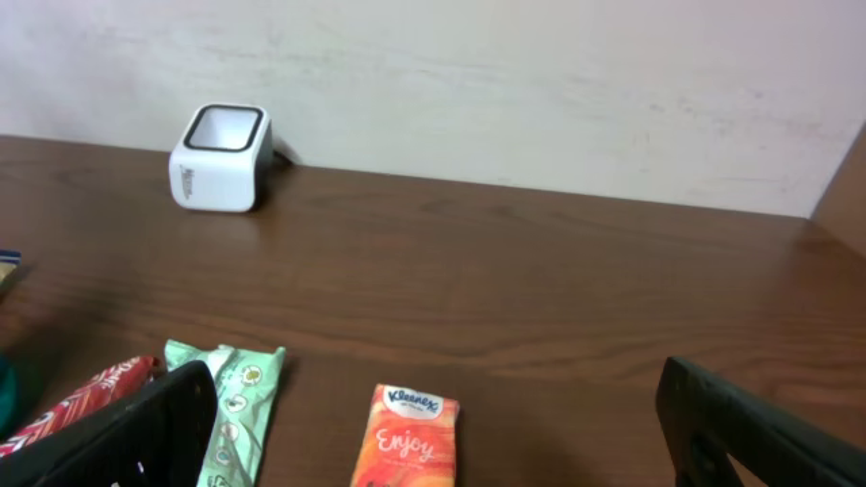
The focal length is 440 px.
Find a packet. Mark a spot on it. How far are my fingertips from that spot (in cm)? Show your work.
Where the fingertips would meet: pixel (428, 402), depth ≈ 9.5 cm
Packet: pixel (407, 459), depth ≈ 21.5 cm
Forward = object depth − fingertip depth = 21.5 − 9.5 = 12.0 cm
Right of the fingertips ≈ -1.0 cm
Down from the fingertips ≈ 7.2 cm
Straight-line distance = √(forward² + right² + down²) = √(12.0² + (-1.0)² + 7.2²) = 14.0 cm
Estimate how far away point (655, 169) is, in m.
0.59
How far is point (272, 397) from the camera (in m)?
0.26
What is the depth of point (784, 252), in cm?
52.4
